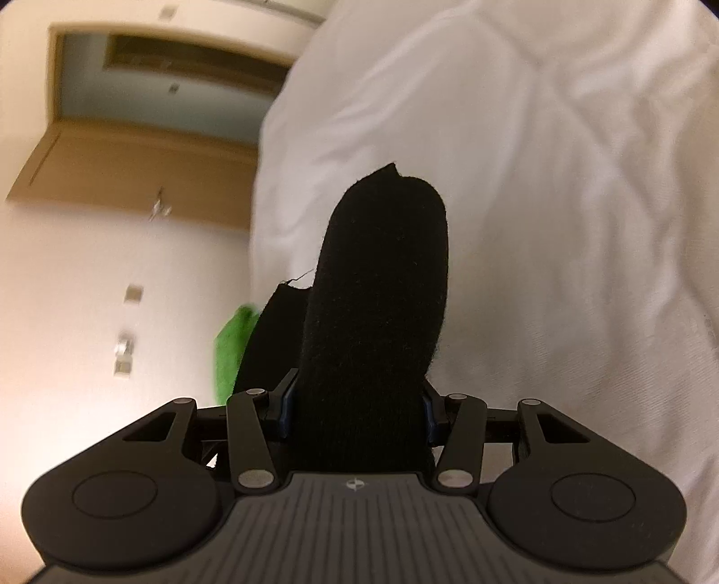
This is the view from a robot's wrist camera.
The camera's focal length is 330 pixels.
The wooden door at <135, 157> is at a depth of 65in.
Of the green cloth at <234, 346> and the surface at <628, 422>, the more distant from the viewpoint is the green cloth at <234, 346>.
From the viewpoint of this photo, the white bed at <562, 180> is 9in away.
